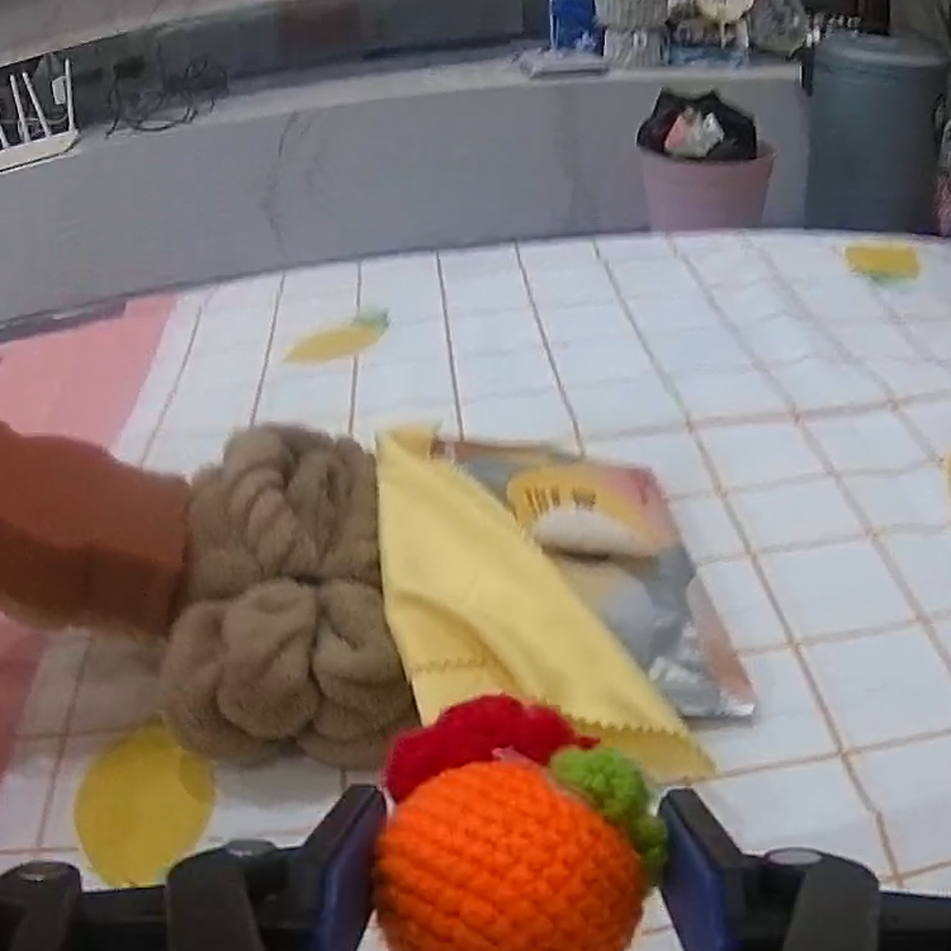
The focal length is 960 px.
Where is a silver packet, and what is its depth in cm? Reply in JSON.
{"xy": [629, 569], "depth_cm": 29.4}
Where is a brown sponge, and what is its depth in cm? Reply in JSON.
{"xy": [8, 530], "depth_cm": 24.3}
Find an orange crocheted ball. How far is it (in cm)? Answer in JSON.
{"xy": [507, 903], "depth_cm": 10.4}
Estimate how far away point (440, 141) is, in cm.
151.2
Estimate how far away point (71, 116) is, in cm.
151.6
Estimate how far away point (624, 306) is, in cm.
50.0
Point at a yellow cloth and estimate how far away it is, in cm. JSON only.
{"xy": [501, 620], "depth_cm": 25.9}
